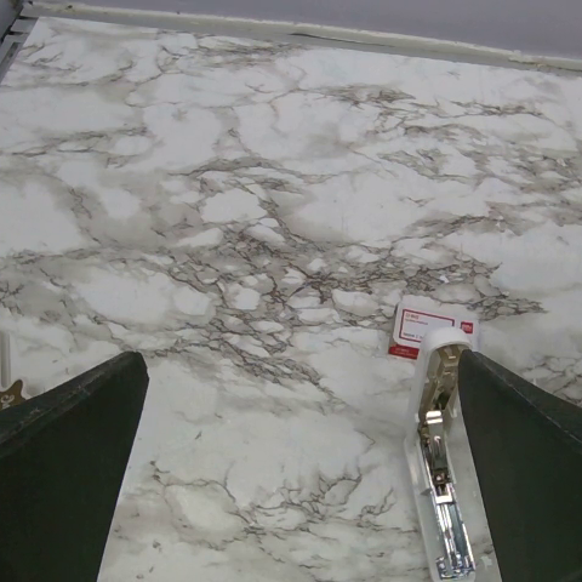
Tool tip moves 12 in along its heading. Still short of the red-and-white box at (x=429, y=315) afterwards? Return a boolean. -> false
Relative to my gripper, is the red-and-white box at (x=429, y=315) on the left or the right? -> I'm going with right.
